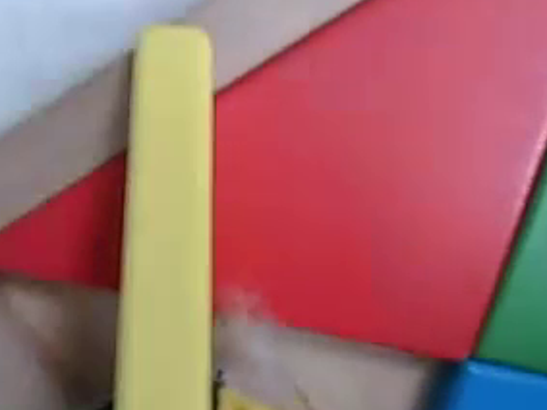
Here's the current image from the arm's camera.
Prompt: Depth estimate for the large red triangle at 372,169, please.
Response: 112 millimetres

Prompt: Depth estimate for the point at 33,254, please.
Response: 111 millimetres

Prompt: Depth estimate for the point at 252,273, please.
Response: 114 millimetres

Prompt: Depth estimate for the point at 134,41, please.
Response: 115 millimetres

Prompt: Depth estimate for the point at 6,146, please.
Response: 109 millimetres

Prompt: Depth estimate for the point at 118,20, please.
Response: 114 millimetres

